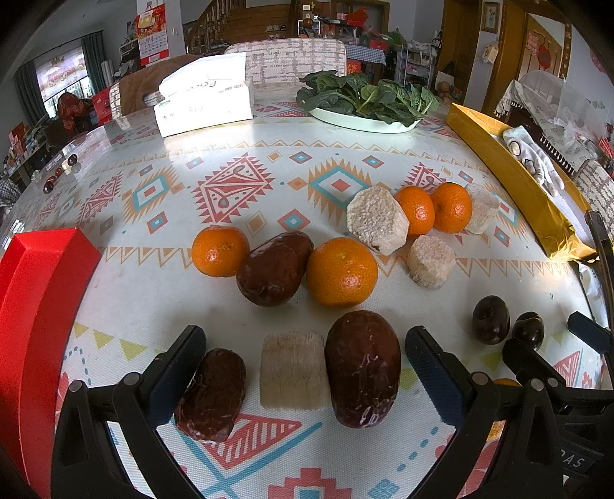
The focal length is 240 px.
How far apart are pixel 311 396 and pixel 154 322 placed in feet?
0.328

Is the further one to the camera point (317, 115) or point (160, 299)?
point (317, 115)

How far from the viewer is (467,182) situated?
201 mm

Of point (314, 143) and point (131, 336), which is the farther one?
point (314, 143)

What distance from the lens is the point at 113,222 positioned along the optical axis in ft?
0.545

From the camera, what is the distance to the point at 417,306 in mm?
122

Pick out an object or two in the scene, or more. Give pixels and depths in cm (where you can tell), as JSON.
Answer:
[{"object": "red box", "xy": [34, 307]}, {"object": "brown date", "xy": [213, 395], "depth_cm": 7.8}, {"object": "larger dark date", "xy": [363, 368], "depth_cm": 7.8}, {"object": "bigger mandarin", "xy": [341, 271], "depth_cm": 10.3}]

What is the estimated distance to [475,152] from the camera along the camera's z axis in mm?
254

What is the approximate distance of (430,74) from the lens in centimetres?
229.8

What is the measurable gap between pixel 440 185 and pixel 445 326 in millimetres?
95

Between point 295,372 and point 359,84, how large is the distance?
12.49 inches

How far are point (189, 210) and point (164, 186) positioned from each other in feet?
0.195

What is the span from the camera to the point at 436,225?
14.9 centimetres

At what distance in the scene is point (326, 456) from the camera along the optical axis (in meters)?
0.078

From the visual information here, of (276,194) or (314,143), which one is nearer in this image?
(276,194)

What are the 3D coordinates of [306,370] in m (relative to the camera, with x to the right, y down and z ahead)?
(0.000, 0.042, 0.082)

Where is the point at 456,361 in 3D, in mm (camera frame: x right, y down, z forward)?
(56, 39, 70)

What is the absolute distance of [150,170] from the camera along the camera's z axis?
0.215m
